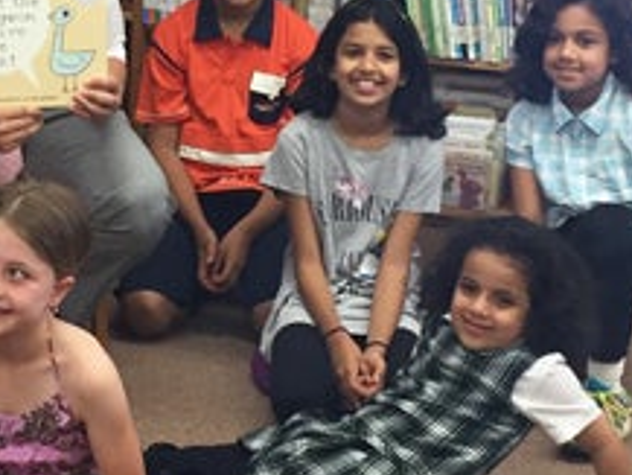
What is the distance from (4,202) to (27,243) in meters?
0.07

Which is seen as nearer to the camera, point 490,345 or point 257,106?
point 490,345

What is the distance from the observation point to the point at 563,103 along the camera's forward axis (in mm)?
4277

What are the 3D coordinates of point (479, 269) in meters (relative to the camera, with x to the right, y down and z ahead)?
(0.26, 0.05, 3.45)

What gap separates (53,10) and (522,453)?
1.18 meters

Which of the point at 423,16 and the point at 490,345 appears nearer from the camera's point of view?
the point at 490,345

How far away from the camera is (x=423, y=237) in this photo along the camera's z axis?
5.16 metres

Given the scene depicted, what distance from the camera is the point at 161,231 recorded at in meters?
4.11

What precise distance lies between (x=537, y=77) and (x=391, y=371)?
2.40ft

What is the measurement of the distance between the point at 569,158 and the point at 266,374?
72cm

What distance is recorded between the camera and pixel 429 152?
408 cm

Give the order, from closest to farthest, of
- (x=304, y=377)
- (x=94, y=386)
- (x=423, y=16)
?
(x=94, y=386) → (x=304, y=377) → (x=423, y=16)

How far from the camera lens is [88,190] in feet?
13.3

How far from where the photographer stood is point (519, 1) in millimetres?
4901

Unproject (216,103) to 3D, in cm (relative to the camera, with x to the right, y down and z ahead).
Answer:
(-21, -28, 453)

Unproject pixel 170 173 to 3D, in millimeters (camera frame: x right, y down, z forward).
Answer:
(-302, -133, 4485)

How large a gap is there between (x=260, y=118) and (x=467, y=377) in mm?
1196

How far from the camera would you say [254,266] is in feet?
14.7

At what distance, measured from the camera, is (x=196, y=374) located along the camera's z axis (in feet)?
14.1

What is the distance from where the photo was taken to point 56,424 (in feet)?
9.99

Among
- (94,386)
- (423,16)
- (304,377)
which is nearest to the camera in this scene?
(94,386)

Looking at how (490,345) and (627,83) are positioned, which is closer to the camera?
(490,345)

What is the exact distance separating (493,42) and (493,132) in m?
0.21
